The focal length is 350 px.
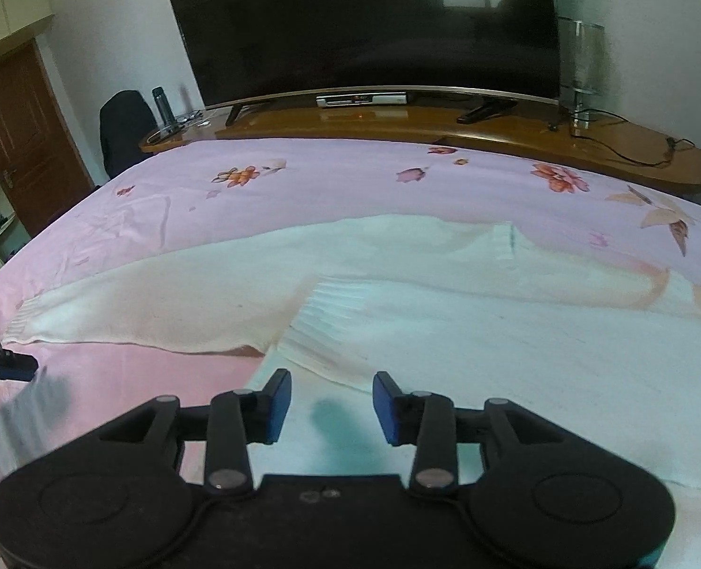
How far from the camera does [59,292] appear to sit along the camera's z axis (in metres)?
0.313

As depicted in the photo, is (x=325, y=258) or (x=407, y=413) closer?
(x=407, y=413)

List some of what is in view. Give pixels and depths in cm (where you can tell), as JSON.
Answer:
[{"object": "pink flowered bed sheet", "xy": [129, 380], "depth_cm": 21.0}, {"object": "wooden door", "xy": [20, 131]}, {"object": "set-top box", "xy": [360, 101], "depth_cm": 88.1}, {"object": "large dark screen", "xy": [365, 32], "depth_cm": 71.8}, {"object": "white knit sweater", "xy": [436, 268], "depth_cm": 24.6}, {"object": "ribbed cuff", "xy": [18, 324]}]

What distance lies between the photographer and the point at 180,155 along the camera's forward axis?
1.877 feet

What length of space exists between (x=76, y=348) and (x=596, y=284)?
0.429 metres

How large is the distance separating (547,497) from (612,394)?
6.02 inches

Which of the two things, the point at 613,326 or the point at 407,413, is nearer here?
the point at 407,413

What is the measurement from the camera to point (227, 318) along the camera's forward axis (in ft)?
0.787

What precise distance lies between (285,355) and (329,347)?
2.8cm

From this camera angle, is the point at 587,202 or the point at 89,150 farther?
the point at 89,150

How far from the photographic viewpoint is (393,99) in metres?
0.841

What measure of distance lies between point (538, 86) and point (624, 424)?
76.0cm

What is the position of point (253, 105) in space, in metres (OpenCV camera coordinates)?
(-0.352, -0.667, 1.153)

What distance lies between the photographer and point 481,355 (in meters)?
0.186

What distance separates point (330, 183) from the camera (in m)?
0.375

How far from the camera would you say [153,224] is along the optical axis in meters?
0.383

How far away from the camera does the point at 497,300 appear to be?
21.4 cm

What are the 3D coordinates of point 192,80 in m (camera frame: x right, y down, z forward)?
(-0.773, -1.031, 1.419)
